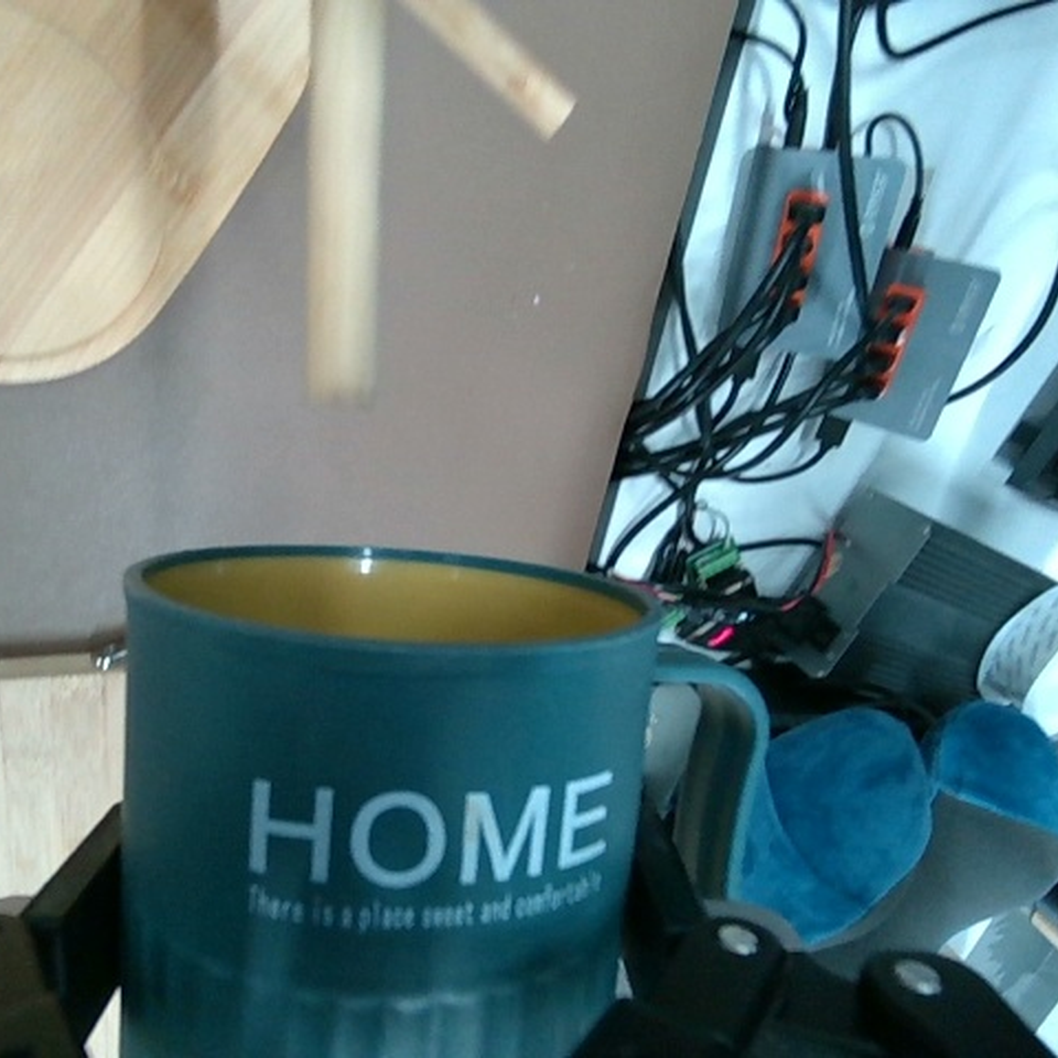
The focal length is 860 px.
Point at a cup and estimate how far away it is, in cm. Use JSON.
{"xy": [389, 743], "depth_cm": 9.4}
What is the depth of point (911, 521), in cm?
51.8
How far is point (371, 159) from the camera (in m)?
0.345
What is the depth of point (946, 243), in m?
0.478
